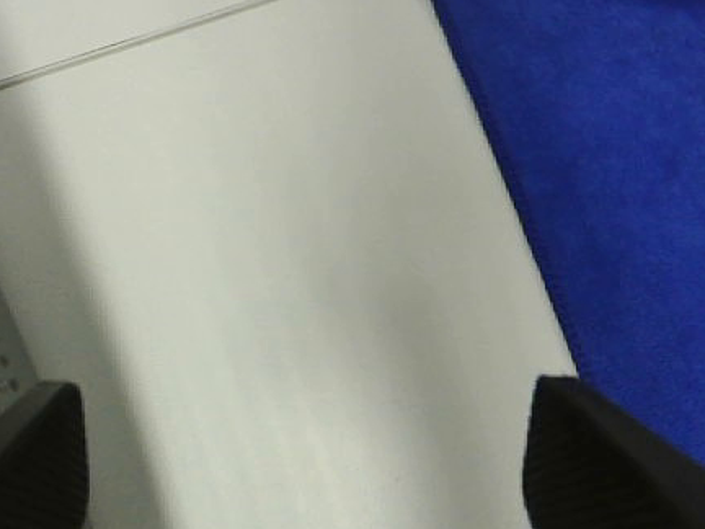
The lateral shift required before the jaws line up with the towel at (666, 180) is 155mm to the right.
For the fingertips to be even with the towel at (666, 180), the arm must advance 221mm.
